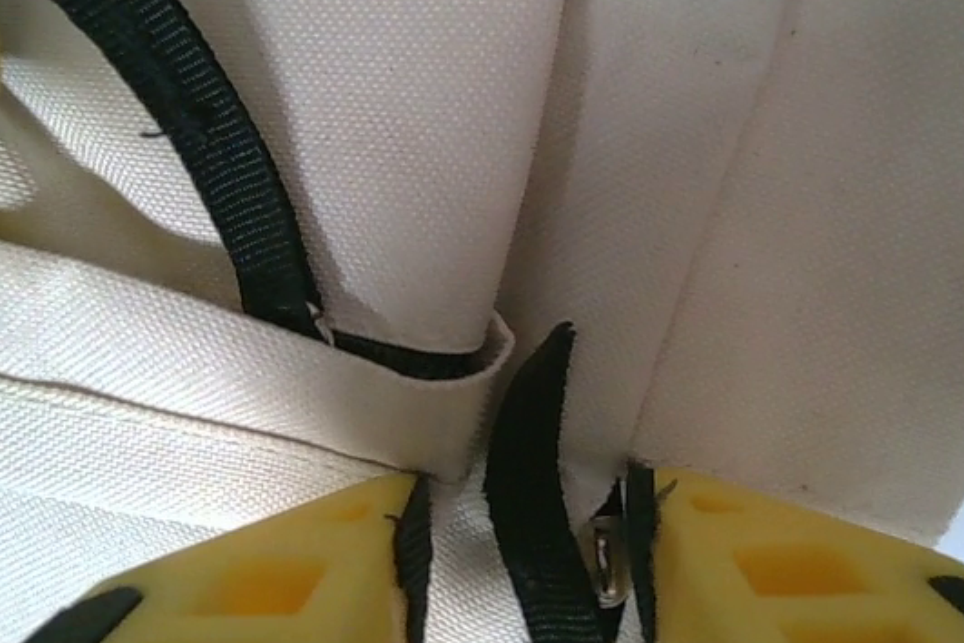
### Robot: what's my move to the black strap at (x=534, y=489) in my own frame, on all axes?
0.1cm to the right; 0.2cm up; 0.1cm forward

